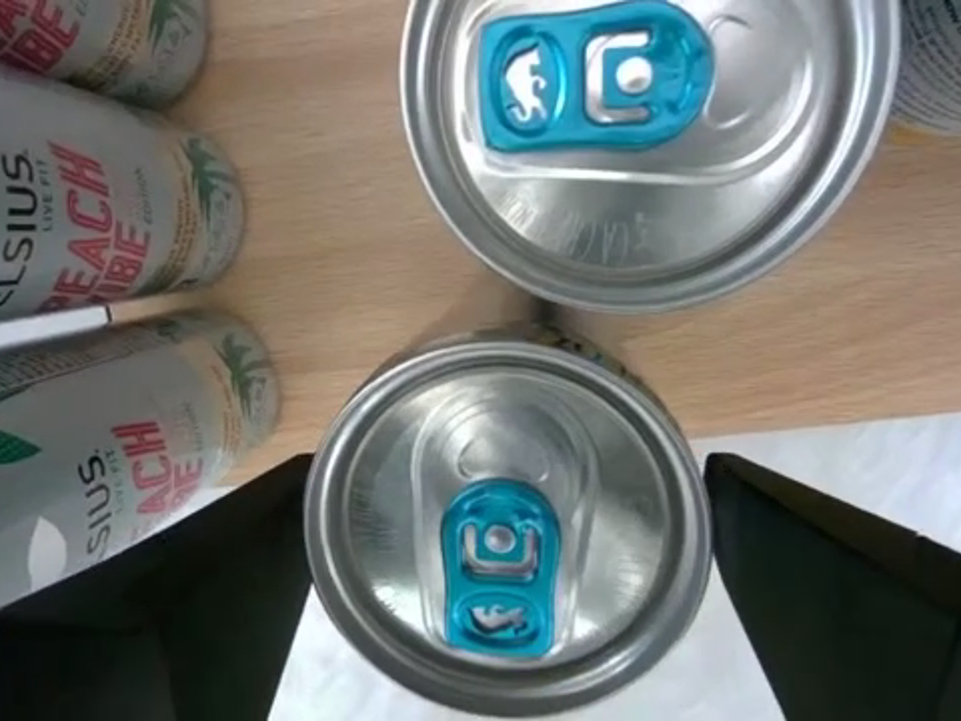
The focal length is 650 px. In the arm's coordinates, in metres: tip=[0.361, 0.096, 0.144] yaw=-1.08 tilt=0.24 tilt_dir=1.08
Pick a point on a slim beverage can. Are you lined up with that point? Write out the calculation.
Slim beverage can: at (13, 199)
Going straight down, the gripper lands at: (508, 481)
Offset right in the image ≈ -0.090 m
Offset up in the image ≈ 0.048 m
Image right, in the arm's axes = (cos(yaw), sin(yaw)) = (cos(-1.08), sin(-1.08)) = (0.471, -0.882)
Image up, in the arm's axes = (-sin(yaw), cos(yaw)) = (0.882, 0.471)
Move = offset right × image right + offset up × image up = -0.090 × (0.471, -0.882) + 0.048 × (0.882, 0.471) = (0.000, 0.102) m
Target = tip + move = (0.361, 0.096) + (0.000, 0.102) = (0.361, 0.198) m
Length of the move = √(0.000² + 0.102²) = 0.102 m
Lined up (within 0.02 m)? 0.102 ≥ 0.02, so no
